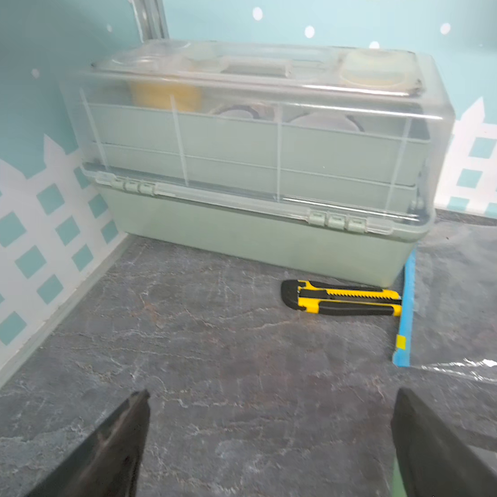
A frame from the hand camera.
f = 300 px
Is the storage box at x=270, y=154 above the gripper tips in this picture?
yes

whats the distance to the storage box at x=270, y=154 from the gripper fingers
0.24 metres

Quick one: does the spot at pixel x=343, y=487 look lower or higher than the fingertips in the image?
lower

